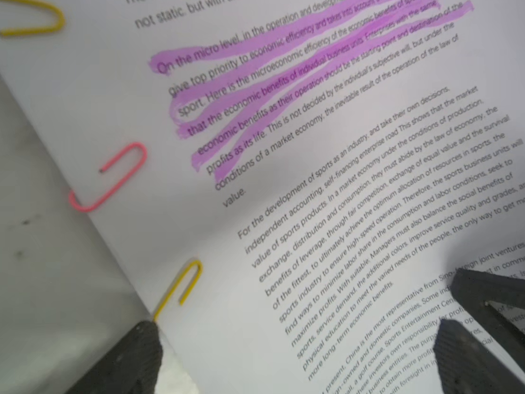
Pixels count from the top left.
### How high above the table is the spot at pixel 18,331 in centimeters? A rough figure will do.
0

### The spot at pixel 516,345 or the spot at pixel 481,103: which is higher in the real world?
spot at pixel 516,345

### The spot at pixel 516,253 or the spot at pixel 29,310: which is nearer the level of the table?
spot at pixel 29,310

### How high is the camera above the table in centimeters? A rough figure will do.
10

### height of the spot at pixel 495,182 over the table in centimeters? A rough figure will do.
3

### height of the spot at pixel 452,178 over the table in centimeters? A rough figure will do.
2

